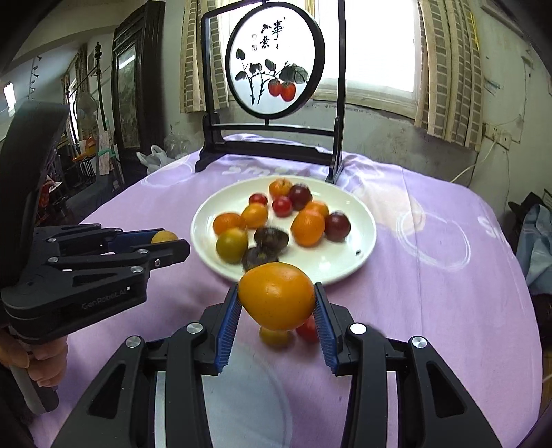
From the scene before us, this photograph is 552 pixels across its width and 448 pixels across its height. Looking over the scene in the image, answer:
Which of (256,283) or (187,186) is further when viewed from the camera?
(187,186)

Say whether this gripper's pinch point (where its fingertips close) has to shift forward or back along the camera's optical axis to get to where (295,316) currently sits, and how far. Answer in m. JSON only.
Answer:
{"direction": "back", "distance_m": 0.034}

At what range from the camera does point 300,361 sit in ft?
0.553

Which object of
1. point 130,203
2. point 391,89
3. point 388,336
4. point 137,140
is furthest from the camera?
point 137,140

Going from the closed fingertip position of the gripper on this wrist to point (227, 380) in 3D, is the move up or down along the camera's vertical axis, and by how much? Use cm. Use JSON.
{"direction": "down", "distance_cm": 9.3}

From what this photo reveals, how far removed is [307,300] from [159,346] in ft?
0.231

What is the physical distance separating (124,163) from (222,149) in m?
1.562

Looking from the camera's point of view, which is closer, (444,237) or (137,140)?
(444,237)

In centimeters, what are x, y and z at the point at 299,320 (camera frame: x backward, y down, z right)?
(-9.8, 4.2, 1.1)

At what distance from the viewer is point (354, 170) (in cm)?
46.7

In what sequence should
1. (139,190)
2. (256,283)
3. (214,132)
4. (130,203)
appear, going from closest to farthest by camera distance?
(256,283)
(130,203)
(139,190)
(214,132)

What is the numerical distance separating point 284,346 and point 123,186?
6.805 feet

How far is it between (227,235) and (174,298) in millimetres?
100

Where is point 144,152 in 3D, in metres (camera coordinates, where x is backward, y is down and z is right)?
(-1.253, -0.600, -0.972)

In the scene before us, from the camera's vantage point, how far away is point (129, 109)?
1.095 m

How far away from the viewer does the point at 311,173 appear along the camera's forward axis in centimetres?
45.8

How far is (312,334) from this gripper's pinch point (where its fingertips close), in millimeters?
75

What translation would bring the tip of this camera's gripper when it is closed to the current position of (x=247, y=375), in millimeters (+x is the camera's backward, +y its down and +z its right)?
(-29, 89, -27)

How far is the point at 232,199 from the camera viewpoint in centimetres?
35.6

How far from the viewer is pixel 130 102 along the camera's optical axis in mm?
1052

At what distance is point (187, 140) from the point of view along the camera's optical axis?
1.320 metres

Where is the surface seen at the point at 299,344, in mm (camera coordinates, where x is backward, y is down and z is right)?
(-182, 105, 22)

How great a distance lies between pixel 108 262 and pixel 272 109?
1.457 ft

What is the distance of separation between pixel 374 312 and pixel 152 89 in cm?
171.7

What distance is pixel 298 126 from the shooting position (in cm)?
42.1

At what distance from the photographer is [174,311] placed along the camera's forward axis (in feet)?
0.681

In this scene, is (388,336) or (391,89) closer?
(388,336)
